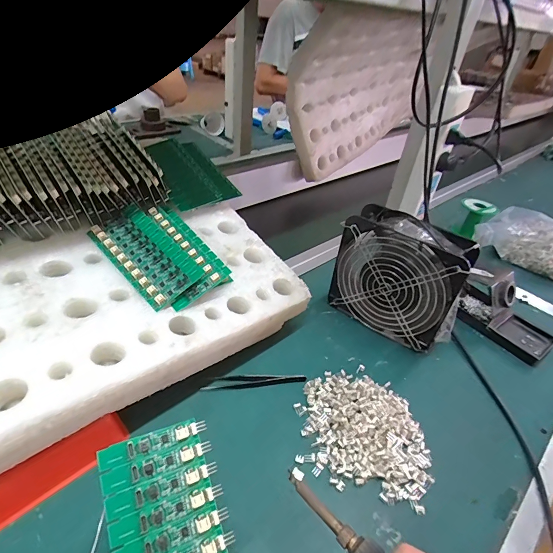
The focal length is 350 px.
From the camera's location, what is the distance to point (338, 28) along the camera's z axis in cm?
54.9

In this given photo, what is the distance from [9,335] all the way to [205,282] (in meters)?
0.17

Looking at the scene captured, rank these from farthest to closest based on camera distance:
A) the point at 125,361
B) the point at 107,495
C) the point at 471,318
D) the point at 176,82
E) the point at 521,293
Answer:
the point at 176,82 → the point at 521,293 → the point at 471,318 → the point at 125,361 → the point at 107,495

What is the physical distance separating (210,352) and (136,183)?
21.7cm

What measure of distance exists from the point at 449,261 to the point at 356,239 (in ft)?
0.35

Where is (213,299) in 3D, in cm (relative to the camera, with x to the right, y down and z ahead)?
(-6.8, 2.5, 37.8)

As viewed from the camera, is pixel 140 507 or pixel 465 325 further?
pixel 465 325

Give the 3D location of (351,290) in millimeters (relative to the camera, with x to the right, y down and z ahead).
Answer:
(102, 20, 474)

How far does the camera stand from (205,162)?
0.55 m

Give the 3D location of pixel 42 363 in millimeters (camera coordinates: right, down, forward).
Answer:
(-184, 69, 274)

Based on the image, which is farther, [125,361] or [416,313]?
[416,313]

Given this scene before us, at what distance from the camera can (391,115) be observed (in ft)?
2.99

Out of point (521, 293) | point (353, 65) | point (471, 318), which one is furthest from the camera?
point (353, 65)

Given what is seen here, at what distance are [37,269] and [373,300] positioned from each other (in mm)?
380

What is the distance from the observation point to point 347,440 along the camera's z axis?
345 mm

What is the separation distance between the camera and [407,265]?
405 mm

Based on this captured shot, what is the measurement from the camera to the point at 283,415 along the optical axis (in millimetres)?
371

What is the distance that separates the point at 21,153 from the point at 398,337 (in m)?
0.49

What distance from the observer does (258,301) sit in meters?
0.40

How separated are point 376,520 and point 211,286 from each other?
0.860 feet

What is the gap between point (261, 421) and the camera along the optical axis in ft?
1.20

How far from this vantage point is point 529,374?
0.44 m

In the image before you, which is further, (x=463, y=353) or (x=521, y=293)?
(x=521, y=293)
